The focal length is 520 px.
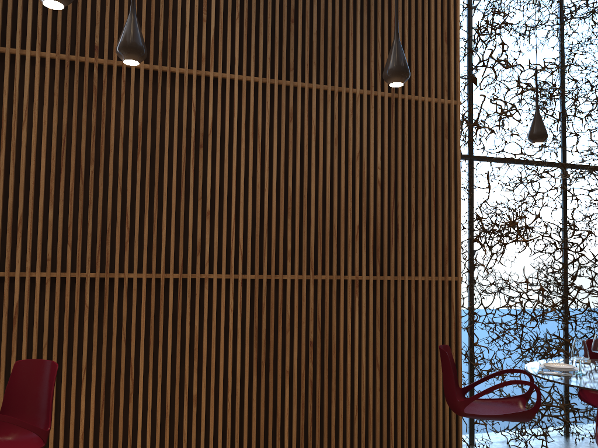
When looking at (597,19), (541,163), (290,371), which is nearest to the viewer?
(290,371)

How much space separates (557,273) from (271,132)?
3700mm

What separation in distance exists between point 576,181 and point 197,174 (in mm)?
4668

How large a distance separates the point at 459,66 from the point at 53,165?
4.25 metres

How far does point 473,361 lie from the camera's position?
5.90m

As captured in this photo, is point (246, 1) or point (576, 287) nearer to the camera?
point (246, 1)

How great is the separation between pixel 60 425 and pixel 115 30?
3.50 meters

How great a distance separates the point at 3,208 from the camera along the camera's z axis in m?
4.40

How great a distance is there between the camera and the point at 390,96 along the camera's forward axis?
5.43 m

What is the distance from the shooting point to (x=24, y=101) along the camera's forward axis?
14.6ft

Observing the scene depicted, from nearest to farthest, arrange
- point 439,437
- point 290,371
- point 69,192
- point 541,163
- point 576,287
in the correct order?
1. point 69,192
2. point 290,371
3. point 439,437
4. point 576,287
5. point 541,163

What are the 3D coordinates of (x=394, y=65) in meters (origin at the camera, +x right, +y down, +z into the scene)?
(0.67, -1.21, 3.63)

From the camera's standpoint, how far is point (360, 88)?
5.39 metres

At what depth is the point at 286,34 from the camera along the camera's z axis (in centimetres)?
519

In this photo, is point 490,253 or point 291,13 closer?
point 291,13

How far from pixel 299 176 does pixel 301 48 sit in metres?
1.30

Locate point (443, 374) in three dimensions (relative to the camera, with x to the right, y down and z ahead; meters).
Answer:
(1.36, 1.29, 4.88)

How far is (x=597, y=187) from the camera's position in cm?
670

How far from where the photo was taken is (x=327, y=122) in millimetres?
5217

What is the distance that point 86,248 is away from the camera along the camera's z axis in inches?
180

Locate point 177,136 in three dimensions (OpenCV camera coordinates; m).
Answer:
(-1.13, -0.94, 4.79)

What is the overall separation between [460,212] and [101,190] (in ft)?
11.9

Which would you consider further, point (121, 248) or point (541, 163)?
point (541, 163)
